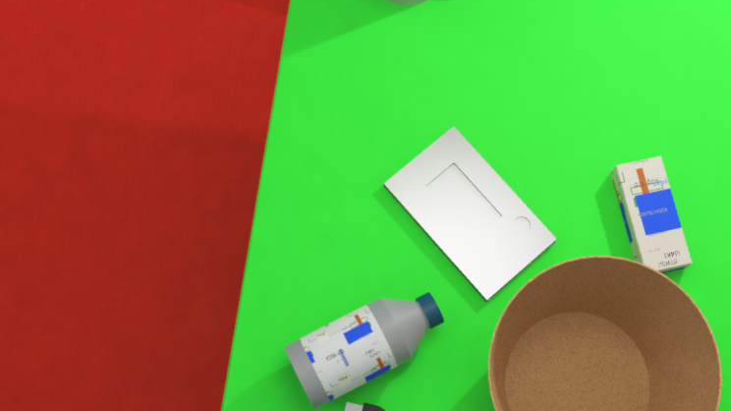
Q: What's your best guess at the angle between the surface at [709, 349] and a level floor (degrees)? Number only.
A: 83
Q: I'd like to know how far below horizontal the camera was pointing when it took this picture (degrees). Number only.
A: 76
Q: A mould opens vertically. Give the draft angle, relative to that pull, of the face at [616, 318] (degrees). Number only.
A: 16
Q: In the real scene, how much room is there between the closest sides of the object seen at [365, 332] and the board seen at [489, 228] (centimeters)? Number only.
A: 4.0
